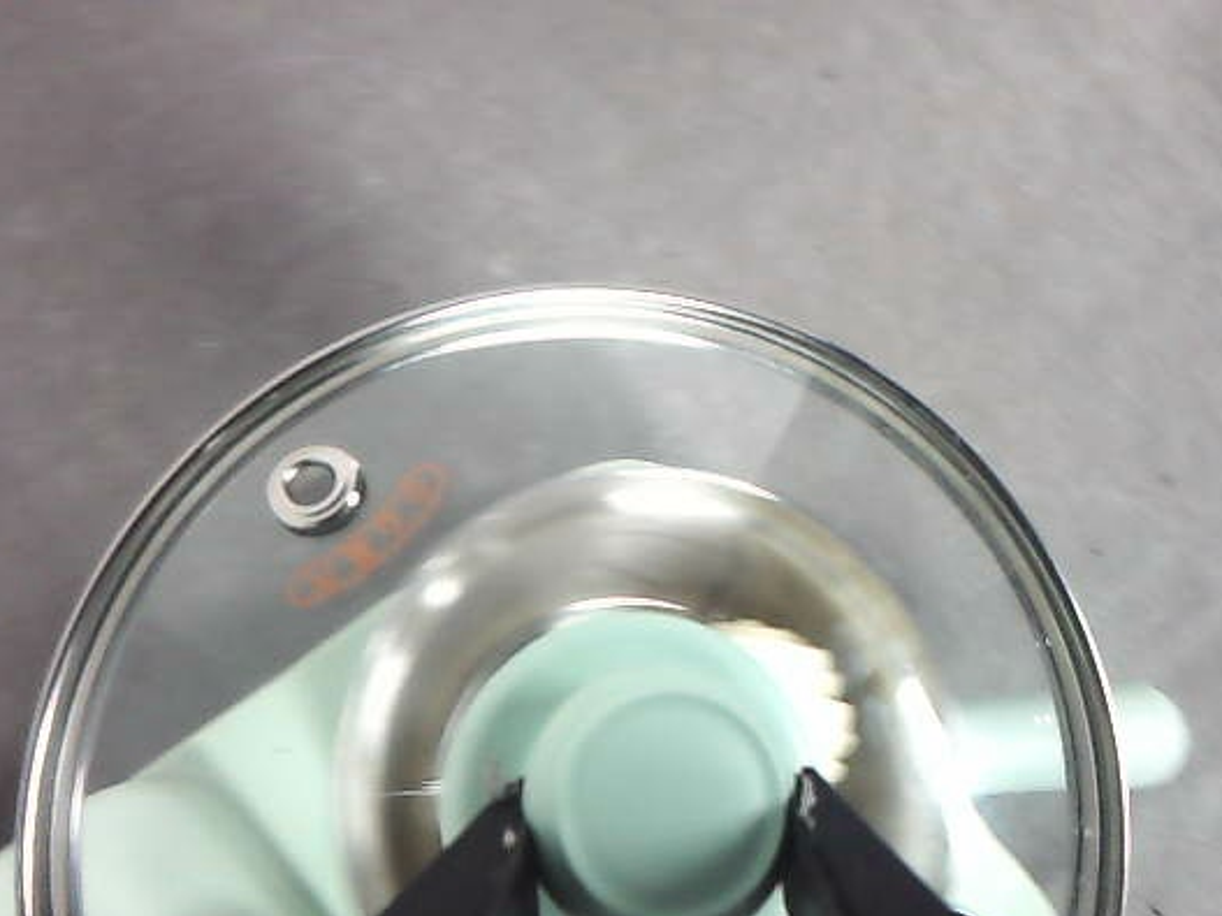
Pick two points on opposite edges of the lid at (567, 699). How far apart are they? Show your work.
Real size ≈ 15.1 cm
Edges: (42, 699), (1104, 699)
Size in pixels = 1104 - 42 = 1062 px
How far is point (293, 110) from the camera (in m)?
0.433
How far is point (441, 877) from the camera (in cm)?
9.6
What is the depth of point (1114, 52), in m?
0.534
